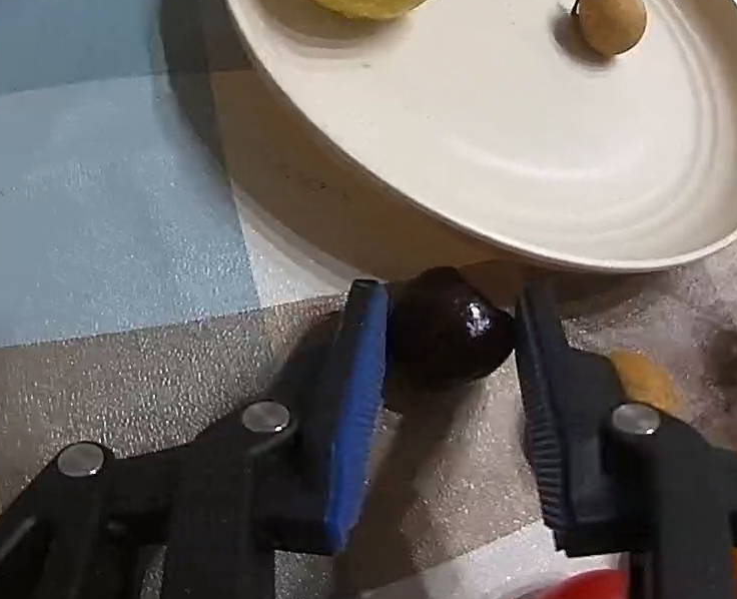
1. How far into the scene is the surface at <685, 199>, counting from the camera? Give it in cm. Round it.
around 17 centimetres
2. How far into the scene is the surface at <472, 45>, counting from the camera? Give it in cm. Round it.
around 18 centimetres
3. How far into the scene is the surface at <56, 567>, counting from the camera? Give it in cm. Round it.
around 6 centimetres
4. How far into the scene is the surface at <540, 223>, counting from the camera? Give it in cm. Round it.
around 16 centimetres
5. How far into the scene is the surface at <536, 38>, counting from the camera? Give it in cm. Round it.
around 18 centimetres
6. How far into the scene is the surface at <321, 520>, counting from the camera? Give it in cm. Round it.
around 7 centimetres
7. What is the true 3D distance from the surface at <472, 45> to the surface at <56, 567>? Give it in cm. Round it.
around 17 centimetres
8. Distance of the surface at <311, 516> relative to the surface at <540, 223>? Give it in cm. Round it.
around 11 centimetres
